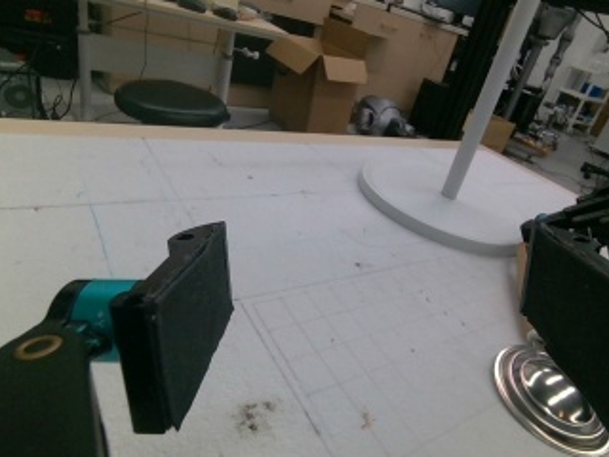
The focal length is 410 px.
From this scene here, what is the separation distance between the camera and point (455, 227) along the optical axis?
1.297 ft

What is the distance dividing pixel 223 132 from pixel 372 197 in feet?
0.676

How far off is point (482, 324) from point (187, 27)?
219.9 centimetres

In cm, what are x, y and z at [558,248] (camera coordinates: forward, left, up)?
(8.5, -5.5, -0.4)

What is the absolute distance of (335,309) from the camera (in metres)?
0.274

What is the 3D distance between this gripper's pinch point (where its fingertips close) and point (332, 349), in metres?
0.145

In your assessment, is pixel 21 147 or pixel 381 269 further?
pixel 21 147

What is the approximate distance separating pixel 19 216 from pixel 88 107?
175.5cm

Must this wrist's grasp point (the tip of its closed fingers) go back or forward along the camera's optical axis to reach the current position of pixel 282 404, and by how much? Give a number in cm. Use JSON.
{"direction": "forward", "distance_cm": 9.2}

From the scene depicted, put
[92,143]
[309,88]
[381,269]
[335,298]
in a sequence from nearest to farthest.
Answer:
[335,298], [381,269], [92,143], [309,88]

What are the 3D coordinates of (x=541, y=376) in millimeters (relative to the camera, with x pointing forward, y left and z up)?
(248, -150, -93)

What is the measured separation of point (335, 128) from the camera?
2515mm

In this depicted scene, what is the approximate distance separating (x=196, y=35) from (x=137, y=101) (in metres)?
1.136

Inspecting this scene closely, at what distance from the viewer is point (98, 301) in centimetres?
7.7

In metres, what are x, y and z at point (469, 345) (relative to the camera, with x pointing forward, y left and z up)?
(0.269, -0.111, -0.079)

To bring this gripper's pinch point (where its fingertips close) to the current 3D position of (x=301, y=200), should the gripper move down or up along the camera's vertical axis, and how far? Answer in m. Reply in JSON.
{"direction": "up", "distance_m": 0.034}

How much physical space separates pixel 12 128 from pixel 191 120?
82.0 cm

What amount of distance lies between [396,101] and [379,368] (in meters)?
3.318

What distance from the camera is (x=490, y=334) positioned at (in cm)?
28.4

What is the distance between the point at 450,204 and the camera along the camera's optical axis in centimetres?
44.5

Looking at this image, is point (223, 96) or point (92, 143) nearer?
point (92, 143)

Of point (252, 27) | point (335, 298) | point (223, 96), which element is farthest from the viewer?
point (223, 96)

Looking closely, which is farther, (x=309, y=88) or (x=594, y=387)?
(x=309, y=88)

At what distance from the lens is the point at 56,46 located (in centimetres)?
215.2

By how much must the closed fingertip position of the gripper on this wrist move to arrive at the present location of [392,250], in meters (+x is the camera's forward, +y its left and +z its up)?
(0.242, -0.059, -0.012)

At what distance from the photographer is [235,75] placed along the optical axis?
8.731 feet

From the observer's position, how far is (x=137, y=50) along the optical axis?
1832mm
